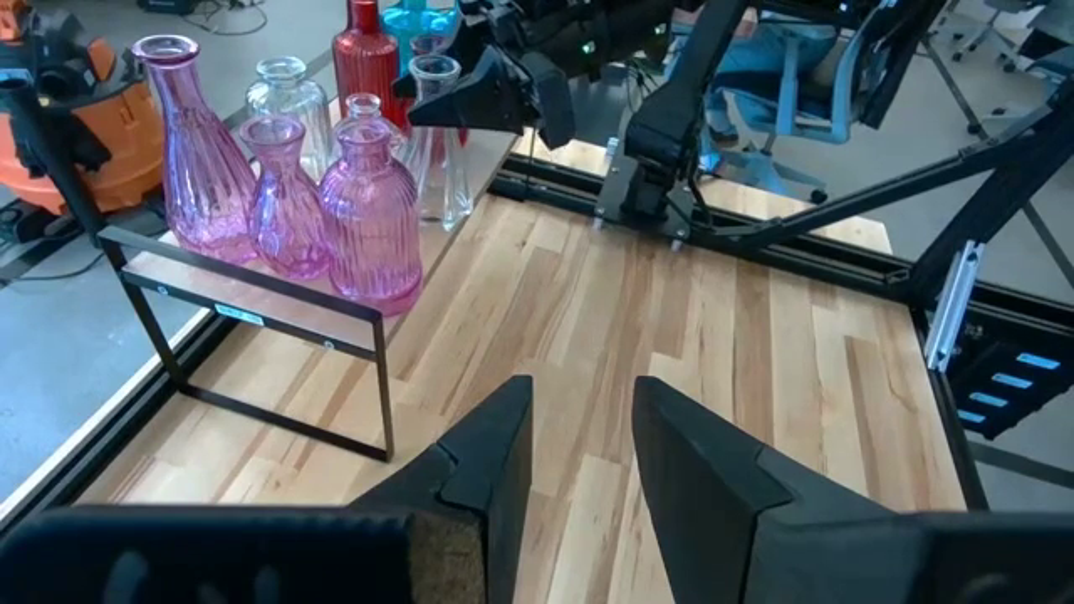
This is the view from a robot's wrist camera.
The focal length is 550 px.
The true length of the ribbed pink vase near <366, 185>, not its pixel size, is 13cm.
